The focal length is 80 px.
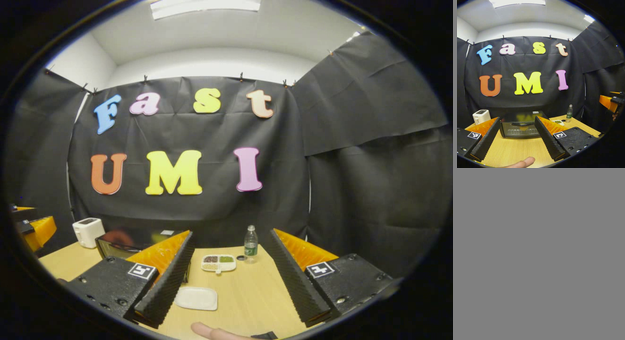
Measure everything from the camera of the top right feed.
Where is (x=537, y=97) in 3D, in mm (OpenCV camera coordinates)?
(-39, 184, 880)

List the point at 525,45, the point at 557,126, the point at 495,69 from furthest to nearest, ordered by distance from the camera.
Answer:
the point at 525,45 > the point at 495,69 > the point at 557,126

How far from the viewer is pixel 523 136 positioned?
413 millimetres

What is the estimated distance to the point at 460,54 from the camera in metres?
0.48

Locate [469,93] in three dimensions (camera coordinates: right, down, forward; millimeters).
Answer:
(-918, 147, 626)

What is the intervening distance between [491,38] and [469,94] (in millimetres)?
1158

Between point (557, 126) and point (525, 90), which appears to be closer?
point (557, 126)

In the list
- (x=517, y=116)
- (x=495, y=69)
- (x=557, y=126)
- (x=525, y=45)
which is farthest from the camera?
(x=525, y=45)

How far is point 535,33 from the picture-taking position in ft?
3.61

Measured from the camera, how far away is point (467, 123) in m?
0.48

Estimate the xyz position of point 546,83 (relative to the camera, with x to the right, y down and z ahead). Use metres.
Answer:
(0.065, -0.005, 0.940)

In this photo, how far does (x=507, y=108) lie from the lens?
0.75m

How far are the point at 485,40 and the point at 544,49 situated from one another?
3.503 ft

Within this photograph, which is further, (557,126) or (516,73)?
(516,73)

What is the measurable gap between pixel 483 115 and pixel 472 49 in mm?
1162

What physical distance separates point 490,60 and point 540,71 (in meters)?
0.71

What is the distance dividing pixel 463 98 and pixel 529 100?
876 millimetres

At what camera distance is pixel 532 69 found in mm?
947

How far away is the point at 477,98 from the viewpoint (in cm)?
66.6

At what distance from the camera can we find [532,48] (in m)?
1.00

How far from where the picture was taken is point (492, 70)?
31.34 inches

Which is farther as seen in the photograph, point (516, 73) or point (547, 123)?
point (516, 73)

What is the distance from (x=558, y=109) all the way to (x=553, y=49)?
0.99 meters
